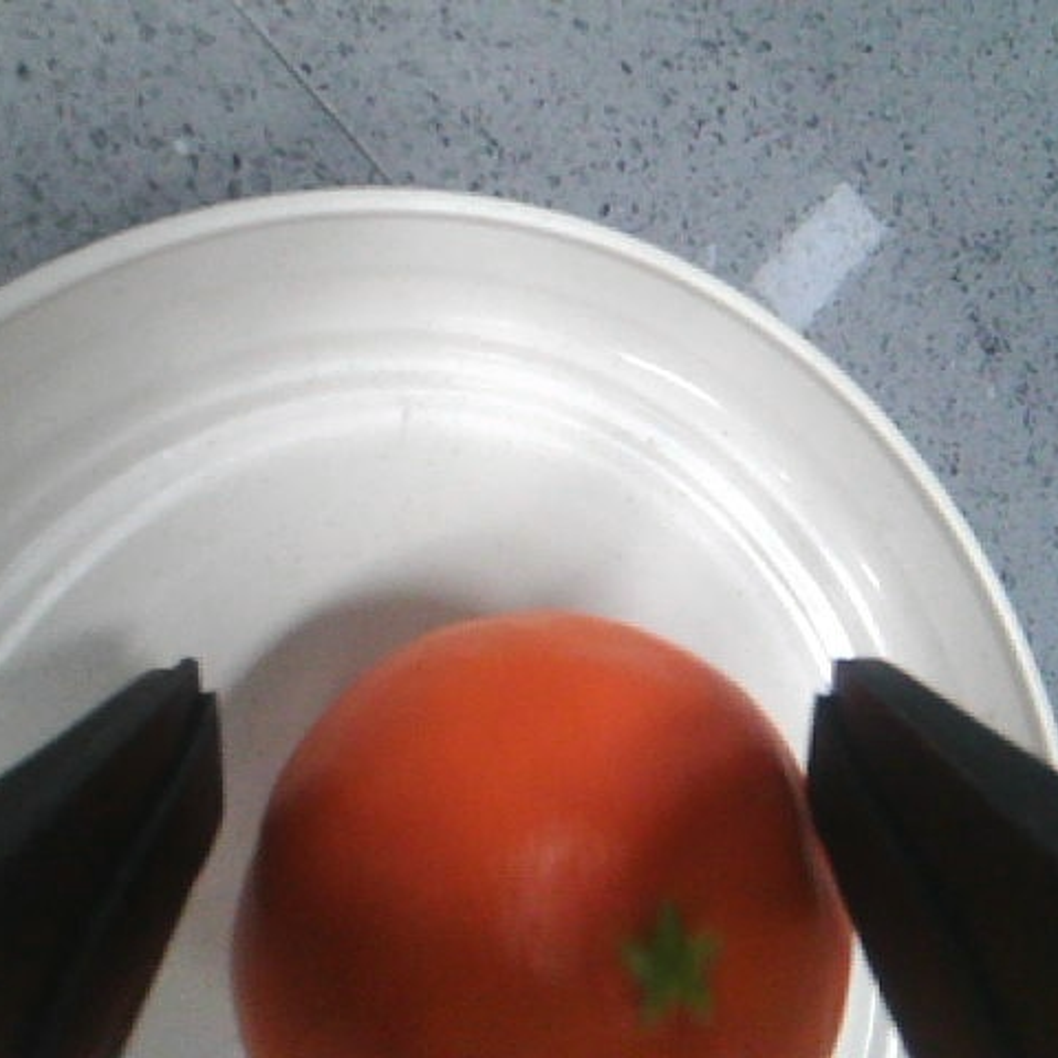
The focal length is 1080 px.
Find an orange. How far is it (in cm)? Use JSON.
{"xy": [549, 851], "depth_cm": 9.7}
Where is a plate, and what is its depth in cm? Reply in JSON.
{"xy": [406, 444], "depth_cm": 16.9}
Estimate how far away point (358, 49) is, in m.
0.18
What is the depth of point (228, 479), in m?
0.16
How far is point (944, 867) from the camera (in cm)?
8.8
